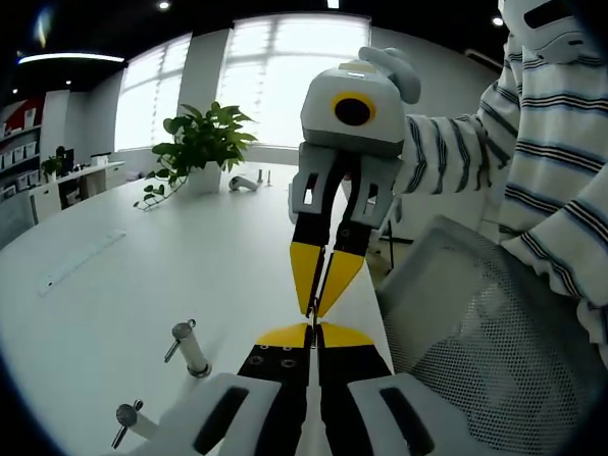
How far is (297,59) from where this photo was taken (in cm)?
190.8

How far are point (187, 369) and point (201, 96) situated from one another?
287.6 cm

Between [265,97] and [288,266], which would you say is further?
[265,97]

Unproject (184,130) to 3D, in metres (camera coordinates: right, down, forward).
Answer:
(-0.446, -0.362, 0.654)

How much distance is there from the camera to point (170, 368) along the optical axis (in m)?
0.158

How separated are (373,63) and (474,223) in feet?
9.568

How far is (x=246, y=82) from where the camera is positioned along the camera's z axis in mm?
2051

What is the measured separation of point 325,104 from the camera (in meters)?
0.121

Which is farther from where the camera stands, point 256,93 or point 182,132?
point 256,93

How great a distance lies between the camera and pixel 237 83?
6.752ft

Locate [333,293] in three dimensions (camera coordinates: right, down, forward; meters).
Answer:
(0.018, 0.041, 0.130)

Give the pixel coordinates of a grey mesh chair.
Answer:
[480,357]

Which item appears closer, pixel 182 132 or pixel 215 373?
pixel 215 373

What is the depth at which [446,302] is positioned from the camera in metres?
0.221

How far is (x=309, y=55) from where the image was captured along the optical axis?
1.876 m

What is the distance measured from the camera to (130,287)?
0.252 m

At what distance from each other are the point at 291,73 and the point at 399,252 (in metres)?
2.305

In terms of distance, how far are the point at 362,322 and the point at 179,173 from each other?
69.3 cm
